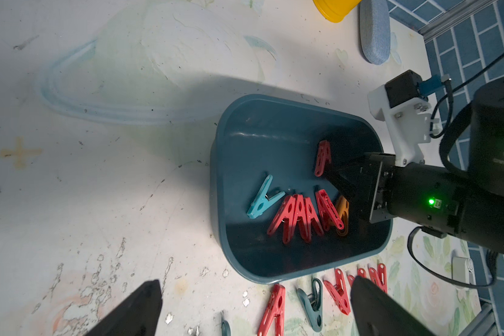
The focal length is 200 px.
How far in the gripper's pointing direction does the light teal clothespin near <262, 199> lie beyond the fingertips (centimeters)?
Around 13.8 centimetres forward.

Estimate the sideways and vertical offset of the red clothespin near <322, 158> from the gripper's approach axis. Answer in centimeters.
In the tool frame, pointing the fingers straight at the red clothespin near <322, 158> calls for a shift of 9.6 centimetres right and 3.8 centimetres down.

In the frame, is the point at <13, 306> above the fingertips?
No.

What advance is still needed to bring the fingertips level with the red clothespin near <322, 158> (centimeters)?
Approx. 20.4 centimetres.

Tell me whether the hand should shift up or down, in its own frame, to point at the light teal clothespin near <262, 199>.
In the gripper frame, pointing straight at the light teal clothespin near <262, 199> requires the gripper to move down.

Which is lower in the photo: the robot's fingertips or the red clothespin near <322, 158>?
The robot's fingertips are lower in the photo.

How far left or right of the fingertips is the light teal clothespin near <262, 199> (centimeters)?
For the light teal clothespin near <262, 199>: 0.8 centimetres right.

